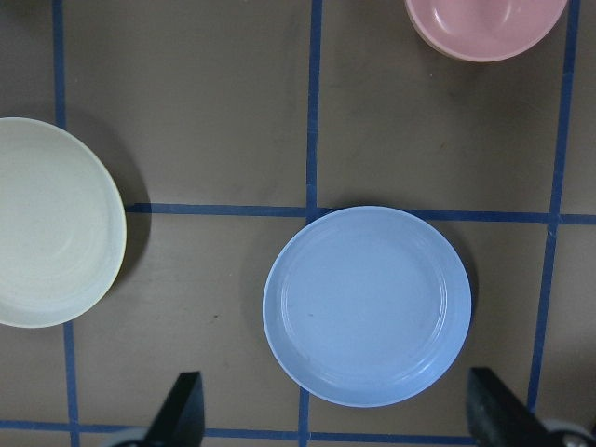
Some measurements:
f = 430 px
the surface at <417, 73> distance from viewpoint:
16.1in
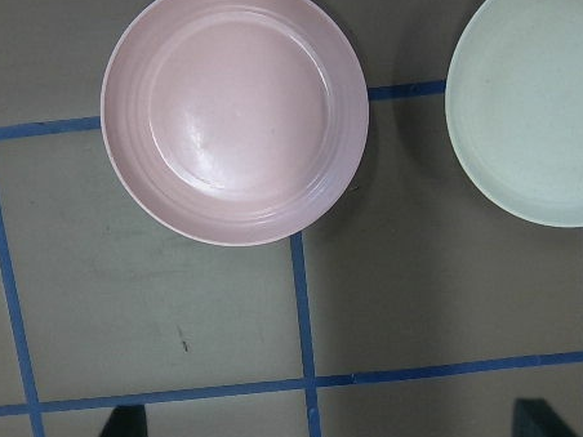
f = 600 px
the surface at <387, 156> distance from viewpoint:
18.8in
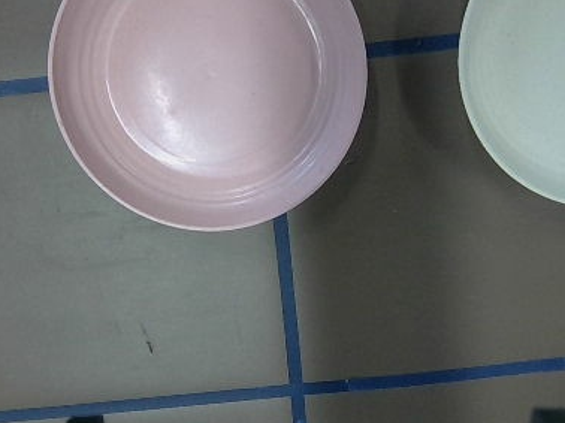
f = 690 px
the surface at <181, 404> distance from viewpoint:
20.4in
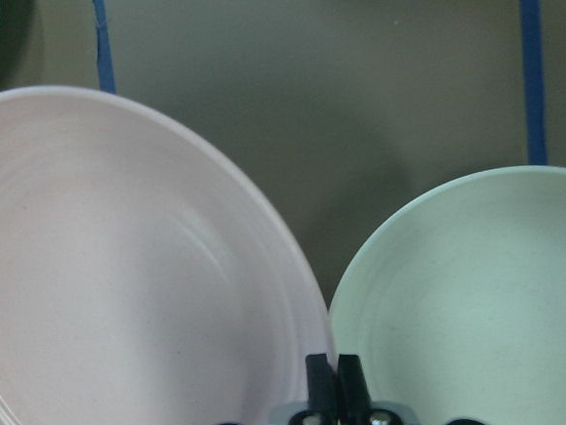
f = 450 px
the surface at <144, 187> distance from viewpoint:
5.8in
